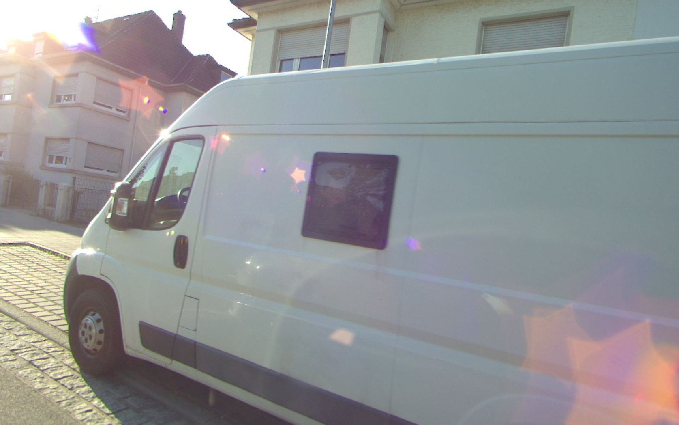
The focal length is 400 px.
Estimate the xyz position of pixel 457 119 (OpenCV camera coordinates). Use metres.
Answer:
(0.58, -0.44, 1.99)

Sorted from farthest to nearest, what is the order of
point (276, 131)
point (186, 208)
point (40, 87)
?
1. point (40, 87)
2. point (186, 208)
3. point (276, 131)

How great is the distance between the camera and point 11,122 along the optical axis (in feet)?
67.6

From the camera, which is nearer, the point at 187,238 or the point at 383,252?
the point at 383,252

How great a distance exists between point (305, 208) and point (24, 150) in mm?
25015

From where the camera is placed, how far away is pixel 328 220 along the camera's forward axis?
228 centimetres

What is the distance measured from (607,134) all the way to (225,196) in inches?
83.5

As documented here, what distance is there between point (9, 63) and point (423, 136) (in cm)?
2671

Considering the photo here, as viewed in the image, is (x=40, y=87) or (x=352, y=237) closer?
(x=352, y=237)

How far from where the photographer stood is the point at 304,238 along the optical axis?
2.30 m

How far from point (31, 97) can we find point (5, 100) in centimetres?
229

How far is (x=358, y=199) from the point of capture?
7.31ft

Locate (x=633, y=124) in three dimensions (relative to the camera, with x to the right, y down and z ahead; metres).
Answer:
(1.20, -0.34, 1.64)

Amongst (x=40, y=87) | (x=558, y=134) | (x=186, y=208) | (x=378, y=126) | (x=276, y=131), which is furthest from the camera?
(x=40, y=87)

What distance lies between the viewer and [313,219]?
228cm

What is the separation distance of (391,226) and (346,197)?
0.36 m

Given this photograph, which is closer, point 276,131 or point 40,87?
point 276,131

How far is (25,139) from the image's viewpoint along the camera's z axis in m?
21.0

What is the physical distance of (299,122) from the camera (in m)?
2.44

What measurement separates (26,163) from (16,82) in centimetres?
406

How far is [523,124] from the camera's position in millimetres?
1842

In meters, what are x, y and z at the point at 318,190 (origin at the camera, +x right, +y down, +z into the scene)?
(-0.12, -0.12, 2.30)

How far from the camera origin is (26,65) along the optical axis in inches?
815
